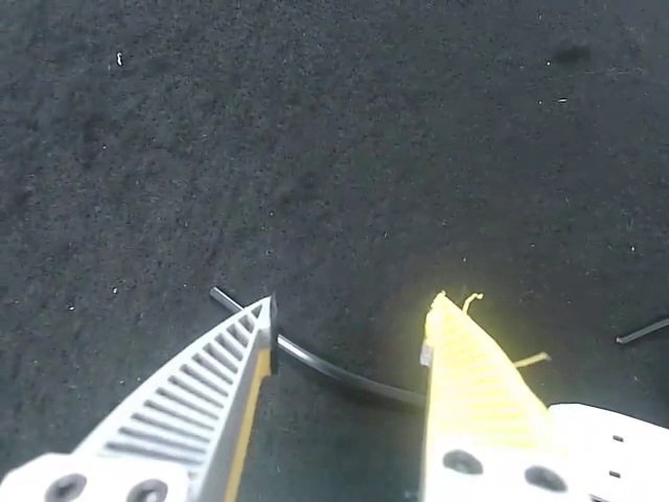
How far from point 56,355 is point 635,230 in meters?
0.259

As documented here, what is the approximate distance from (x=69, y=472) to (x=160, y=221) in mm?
147

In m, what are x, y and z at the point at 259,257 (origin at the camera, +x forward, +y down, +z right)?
(0.204, 0.006, -0.027)

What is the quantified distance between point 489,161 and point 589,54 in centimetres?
10.6

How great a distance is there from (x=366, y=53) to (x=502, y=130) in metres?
0.084

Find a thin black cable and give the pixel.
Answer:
[345, 378]

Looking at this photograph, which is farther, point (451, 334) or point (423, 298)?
point (423, 298)

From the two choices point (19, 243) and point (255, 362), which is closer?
point (255, 362)

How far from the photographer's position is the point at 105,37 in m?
0.250

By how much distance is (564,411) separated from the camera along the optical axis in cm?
18.4

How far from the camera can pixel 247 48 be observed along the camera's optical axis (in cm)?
25.5

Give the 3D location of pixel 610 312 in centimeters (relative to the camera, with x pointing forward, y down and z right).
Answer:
(20.9, 3.0, 12.6)

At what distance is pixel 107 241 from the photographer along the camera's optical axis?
20.2cm

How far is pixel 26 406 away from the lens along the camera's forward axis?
0.564 feet

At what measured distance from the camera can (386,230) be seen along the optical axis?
0.216 metres

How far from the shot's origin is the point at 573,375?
195 millimetres

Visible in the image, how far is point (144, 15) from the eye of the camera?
0.259m

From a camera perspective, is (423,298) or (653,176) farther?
(653,176)
